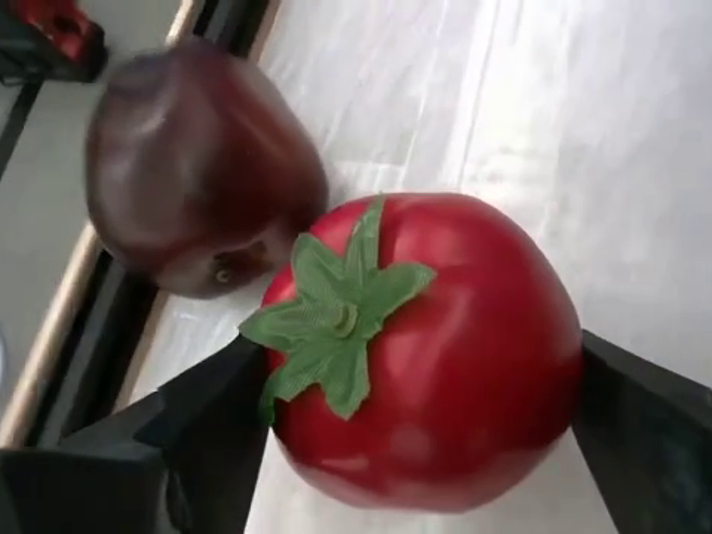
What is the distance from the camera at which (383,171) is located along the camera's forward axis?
16.9 centimetres

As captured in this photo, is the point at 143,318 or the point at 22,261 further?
the point at 22,261

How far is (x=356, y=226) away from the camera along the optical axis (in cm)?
9.4

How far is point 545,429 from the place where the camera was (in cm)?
8.4

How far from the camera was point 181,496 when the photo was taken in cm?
6.4

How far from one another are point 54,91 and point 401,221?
1.79 metres

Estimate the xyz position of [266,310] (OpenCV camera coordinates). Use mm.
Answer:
(-17, 8, 93)

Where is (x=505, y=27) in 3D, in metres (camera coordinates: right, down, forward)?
(0.055, -0.088, 0.174)

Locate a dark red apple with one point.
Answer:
(199, 169)

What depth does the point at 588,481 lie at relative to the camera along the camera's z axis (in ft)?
0.42

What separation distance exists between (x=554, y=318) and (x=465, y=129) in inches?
3.88

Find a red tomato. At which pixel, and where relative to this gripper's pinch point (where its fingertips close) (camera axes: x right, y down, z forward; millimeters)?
(430, 349), offset (-2, -7, -29)

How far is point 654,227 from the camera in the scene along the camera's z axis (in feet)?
0.47

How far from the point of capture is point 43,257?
1351 mm

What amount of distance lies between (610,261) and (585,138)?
0.04 meters

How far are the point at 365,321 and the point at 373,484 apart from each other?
0.094ft

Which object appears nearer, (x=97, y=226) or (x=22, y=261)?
(x=97, y=226)

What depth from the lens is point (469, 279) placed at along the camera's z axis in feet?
0.27

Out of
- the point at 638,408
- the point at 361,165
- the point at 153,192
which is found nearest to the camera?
the point at 638,408
